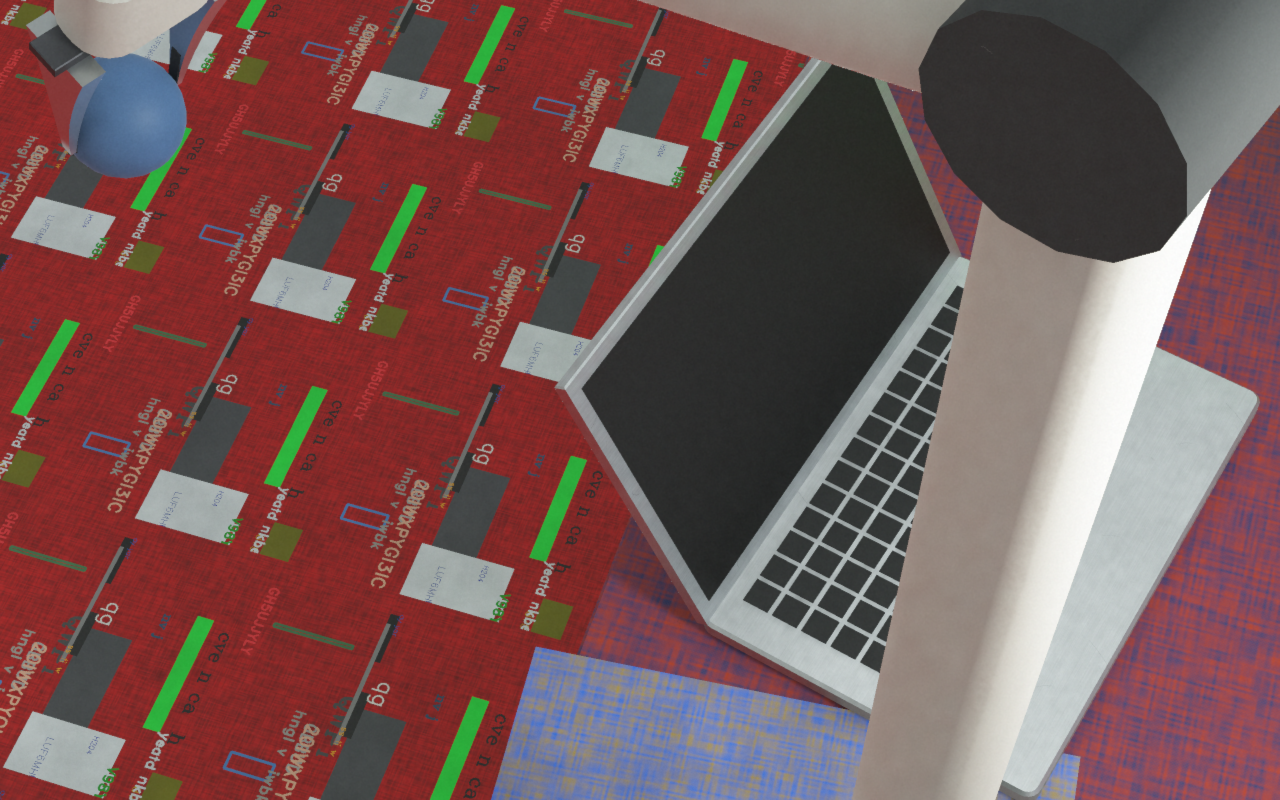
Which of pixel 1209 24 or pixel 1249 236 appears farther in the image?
pixel 1249 236

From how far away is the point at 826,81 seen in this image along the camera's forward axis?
128.9 cm

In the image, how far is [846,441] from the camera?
4.387 ft

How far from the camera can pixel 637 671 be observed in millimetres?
1266

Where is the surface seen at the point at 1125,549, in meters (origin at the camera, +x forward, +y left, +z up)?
(1.292, -0.280, -0.086)

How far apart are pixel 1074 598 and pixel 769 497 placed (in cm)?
18.3

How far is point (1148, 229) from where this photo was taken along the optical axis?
1.797 ft

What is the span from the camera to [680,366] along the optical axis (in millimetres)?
1223

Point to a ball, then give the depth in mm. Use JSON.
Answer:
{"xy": [131, 119], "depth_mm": 993}

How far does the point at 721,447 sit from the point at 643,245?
1.206m

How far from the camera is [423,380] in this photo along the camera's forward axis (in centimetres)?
235.1

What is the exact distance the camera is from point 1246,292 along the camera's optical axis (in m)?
1.413

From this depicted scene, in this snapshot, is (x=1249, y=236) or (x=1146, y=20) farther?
(x=1249, y=236)

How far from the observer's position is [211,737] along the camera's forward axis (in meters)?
2.123

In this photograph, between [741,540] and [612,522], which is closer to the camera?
[741,540]

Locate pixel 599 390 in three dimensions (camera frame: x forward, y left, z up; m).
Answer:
(1.176, 0.021, 0.005)

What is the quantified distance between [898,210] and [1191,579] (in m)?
0.280

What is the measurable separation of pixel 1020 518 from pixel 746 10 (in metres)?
0.197
